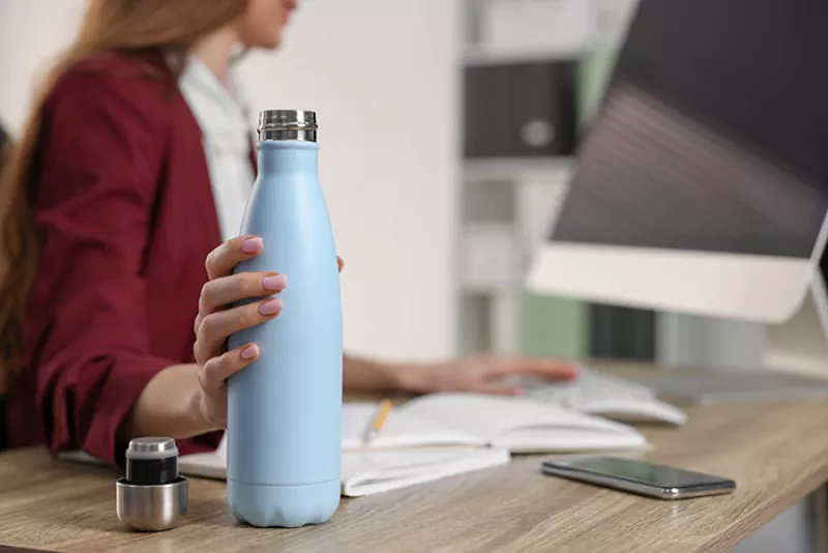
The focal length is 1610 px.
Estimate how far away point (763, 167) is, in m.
1.528
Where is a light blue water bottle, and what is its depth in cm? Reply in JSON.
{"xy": [289, 343], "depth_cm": 93.7}
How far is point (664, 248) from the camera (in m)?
1.624
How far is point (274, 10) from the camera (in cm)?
146.8
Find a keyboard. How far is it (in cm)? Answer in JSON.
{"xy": [602, 397], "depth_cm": 138.8}
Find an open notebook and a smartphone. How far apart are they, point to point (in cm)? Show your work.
Open notebook: pixel (449, 439), depth ≈ 117.1 cm
Smartphone: pixel (638, 476), depth ≈ 109.1 cm
Difference across the image ≈ 12.7 cm
Depth difference = 117.1 - 109.1 = 8.0 cm
Straight-line distance = sqrt(difference across the image^2 + depth difference^2) = sqrt(12.7^2 + 8.0^2) = 15.0 cm
